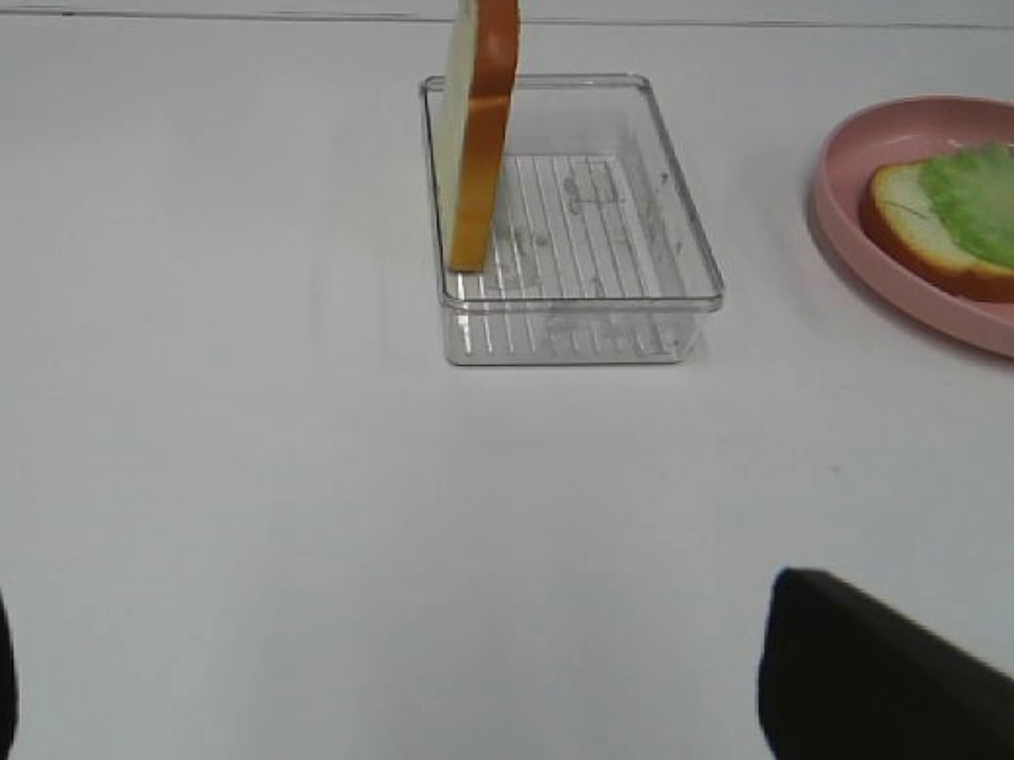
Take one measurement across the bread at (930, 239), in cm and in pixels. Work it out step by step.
True size ≈ 9.1 cm
Edge pixels: (876, 172), (979, 299)
Size in pixels = √((979 − 876)² + (299 − 172)²) = 164 px
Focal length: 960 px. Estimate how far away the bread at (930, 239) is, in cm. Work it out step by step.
Distance = focal length × true size / size in pixels = 960 × 9.1 / 164 = 53.3 cm
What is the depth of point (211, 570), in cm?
40.2
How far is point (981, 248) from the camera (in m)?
0.504
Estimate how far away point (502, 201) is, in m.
0.568
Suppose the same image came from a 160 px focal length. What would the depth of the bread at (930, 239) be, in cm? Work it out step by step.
Distance = focal length × true size / size in pixels = 160 × 9.1 / 164 = 8.9 cm
